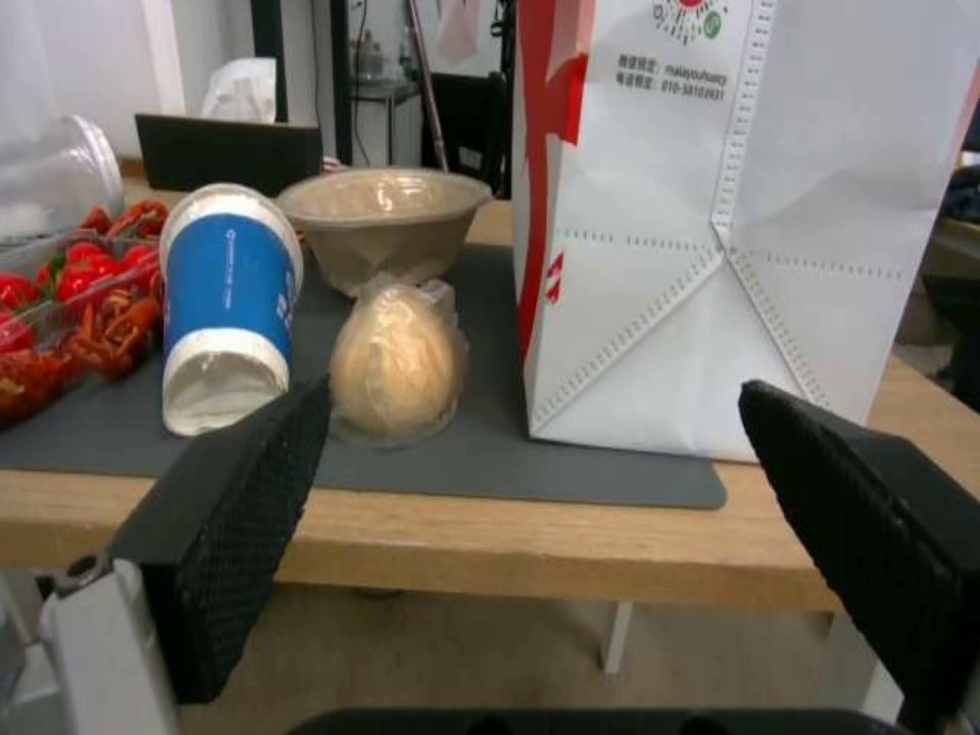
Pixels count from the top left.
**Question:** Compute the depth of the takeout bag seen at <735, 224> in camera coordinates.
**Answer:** 0.261 metres

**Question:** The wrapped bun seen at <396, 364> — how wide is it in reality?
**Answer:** 0.084 metres

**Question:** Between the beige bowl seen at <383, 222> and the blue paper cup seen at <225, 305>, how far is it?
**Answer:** 0.149 metres

